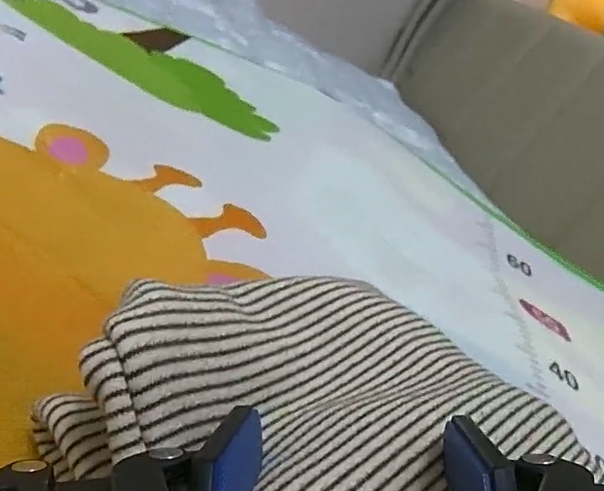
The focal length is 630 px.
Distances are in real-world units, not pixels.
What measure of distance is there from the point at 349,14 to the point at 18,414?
6.768 ft

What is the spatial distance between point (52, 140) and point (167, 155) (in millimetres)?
79

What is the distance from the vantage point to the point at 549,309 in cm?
54.3

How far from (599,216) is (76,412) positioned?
2.458 ft

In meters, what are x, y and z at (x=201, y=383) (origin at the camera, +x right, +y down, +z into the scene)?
(-0.024, 0.032, 0.144)

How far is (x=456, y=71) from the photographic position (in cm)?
121.3

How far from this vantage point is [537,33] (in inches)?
40.74

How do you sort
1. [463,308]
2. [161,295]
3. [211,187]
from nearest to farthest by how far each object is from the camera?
1. [161,295]
2. [211,187]
3. [463,308]

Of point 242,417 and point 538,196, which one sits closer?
point 242,417

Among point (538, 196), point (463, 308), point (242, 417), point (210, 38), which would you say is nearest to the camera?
point (242, 417)

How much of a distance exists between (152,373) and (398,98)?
1.125 metres

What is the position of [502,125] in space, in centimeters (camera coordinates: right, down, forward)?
(33.4, -20.6, 100.9)

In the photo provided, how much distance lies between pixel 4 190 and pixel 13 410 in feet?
0.352

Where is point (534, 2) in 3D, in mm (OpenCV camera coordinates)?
(508, -550, 1256)

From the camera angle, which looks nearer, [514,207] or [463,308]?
[463,308]

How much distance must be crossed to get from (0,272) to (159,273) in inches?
2.58

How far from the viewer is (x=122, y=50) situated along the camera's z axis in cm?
50.5

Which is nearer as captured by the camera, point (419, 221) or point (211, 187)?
point (211, 187)

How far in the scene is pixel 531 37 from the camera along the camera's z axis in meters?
1.044

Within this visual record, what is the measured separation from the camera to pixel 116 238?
24.9 cm

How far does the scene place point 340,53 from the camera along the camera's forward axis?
2093 mm

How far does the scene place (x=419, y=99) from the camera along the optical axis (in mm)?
1293

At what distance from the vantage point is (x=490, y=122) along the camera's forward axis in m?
1.037
